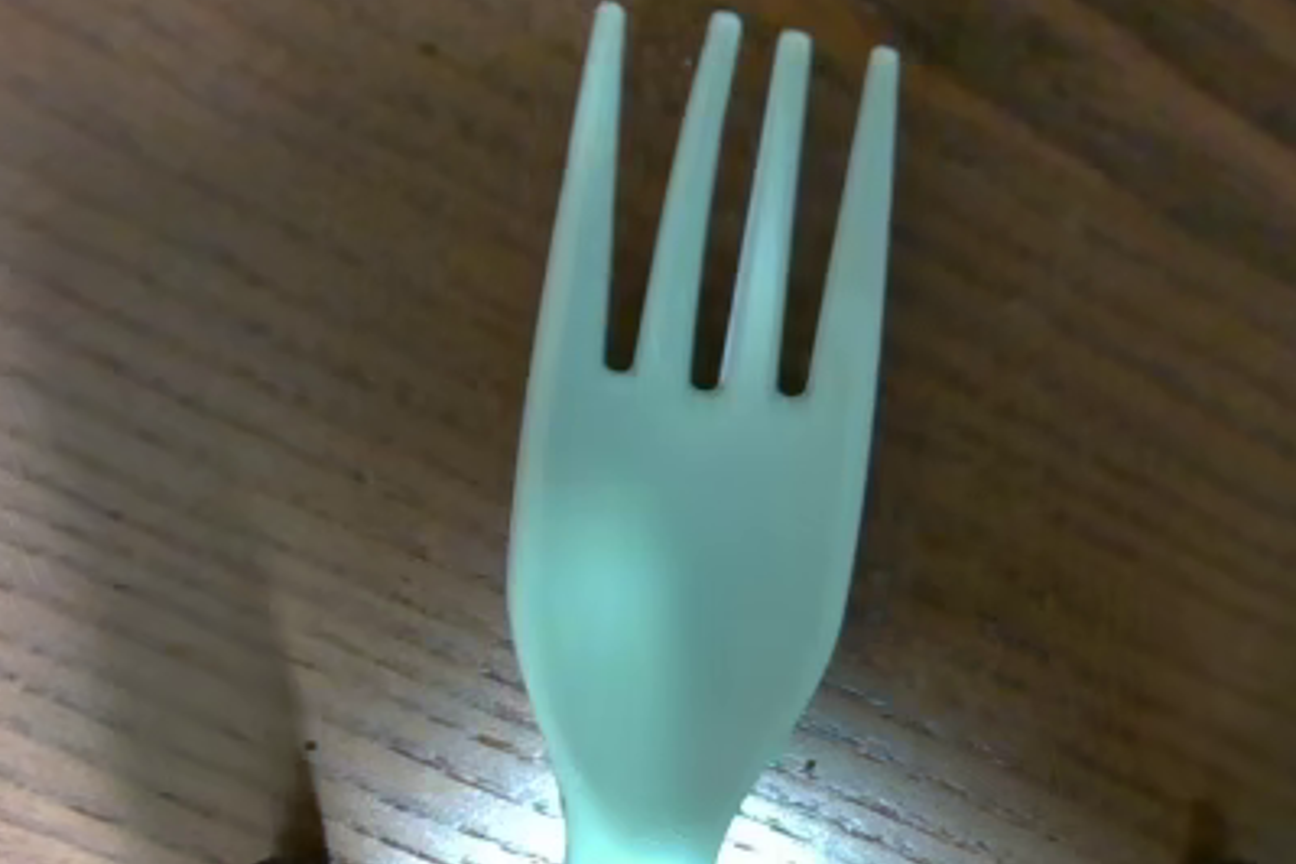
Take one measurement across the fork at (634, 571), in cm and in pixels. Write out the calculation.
Actual span ~ 2.6 cm
Endpoints: (512, 556), (847, 599)
Span in pixels = sqrt((847 - 512)**2 + (599 - 556)**2) = 338 px
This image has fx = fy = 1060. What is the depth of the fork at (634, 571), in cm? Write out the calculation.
Depth = focal length * actual span / span in pixels = 1060 * 2.6 / 338 = 8.2 cm
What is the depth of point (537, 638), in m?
0.084
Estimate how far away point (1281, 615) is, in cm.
8.9
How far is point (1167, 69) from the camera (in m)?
0.075
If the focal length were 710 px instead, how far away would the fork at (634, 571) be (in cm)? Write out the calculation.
Depth = focal length * actual span / span in pixels = 710 * 2.6 / 338 = 5.5 cm
